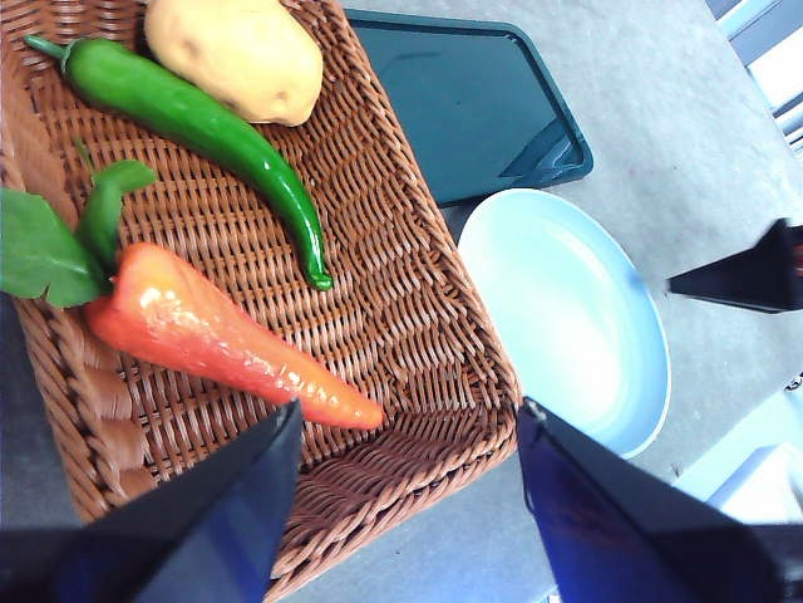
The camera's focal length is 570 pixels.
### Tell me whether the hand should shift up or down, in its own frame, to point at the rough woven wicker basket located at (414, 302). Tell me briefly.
Go down.

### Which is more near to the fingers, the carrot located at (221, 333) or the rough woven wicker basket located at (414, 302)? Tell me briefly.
It would be the carrot.

